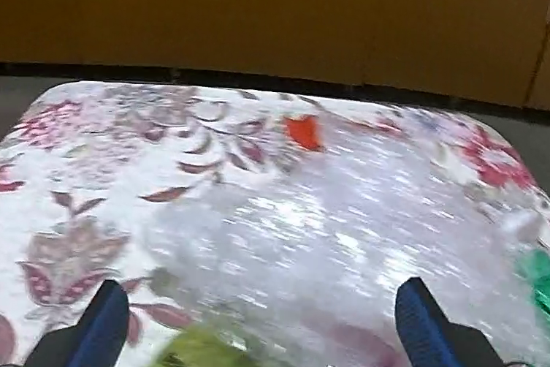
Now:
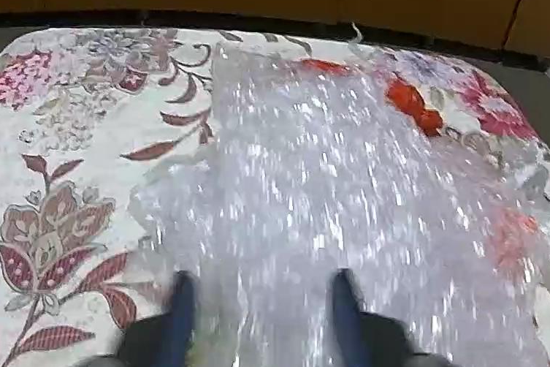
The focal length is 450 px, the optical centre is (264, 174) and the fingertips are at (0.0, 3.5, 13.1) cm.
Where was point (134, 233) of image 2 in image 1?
[146, 263]
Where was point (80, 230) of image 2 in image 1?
[98, 257]
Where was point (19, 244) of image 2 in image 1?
[43, 265]
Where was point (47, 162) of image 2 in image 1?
[72, 199]
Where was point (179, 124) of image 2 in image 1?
[193, 172]
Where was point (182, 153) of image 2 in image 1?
[194, 197]
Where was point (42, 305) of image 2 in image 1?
[59, 317]
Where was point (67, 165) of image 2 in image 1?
[91, 202]
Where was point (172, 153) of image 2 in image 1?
[185, 196]
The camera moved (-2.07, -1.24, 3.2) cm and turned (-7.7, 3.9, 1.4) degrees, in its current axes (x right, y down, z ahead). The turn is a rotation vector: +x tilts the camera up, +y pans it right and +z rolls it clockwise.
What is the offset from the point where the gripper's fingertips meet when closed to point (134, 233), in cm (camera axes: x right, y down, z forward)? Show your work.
In image 1: (146, 263)
Lens distortion: small
Without the rotation = (146, 263) rotated by (7.7, -3.9, -1.4) degrees = (117, 206)
Shift in y = 206 - 233 = -27 px
Pixels from centre = 206 - 174 = 32 px
Depth = (focal length * move down - pixels from centre * move ahead) / shift = (450 * (-1.24) - 32 * 3.2) / (-27) = (-558 - 102.4) / (-27) = -660.4 / (-27) = 24.5 cm
Right of the camera: about -7.3 cm
Down from the camera: about 3.3 cm
From the fingertips = (right, down, depth) - fingertips = (-7.3, 3.3, 24.5) - (0.0, 3.5, 13.1) = (-7.3, -0.2, 11.4) cm
If I closed now, would that point be between the fingertips? no
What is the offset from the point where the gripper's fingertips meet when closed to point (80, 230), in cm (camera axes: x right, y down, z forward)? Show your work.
In image 1: (98, 257)
Lens distortion: too large to triangulate
Depth: about 24.5 cm
Right of the camera: about -10.7 cm
Down from the camera: about 3.2 cm
From the fingertips = (right, down, depth) - fingertips = (-10.7, 3.2, 24.5) - (0.0, 3.5, 13.1) = (-10.7, -0.3, 11.4) cm
If I closed now, would that point be between the fingertips? no
